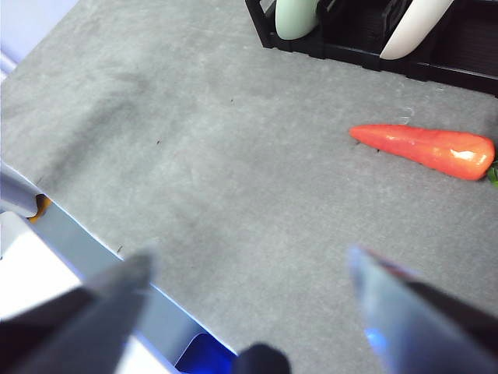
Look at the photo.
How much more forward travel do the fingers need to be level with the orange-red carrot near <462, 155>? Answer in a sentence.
Looking down the gripper's axis, the fingertips are behind the orange-red carrot near <462, 155> by 0.187 meters.

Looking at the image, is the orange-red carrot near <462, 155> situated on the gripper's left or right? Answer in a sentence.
To center on the orange-red carrot near <462, 155>, the arm must translate right.

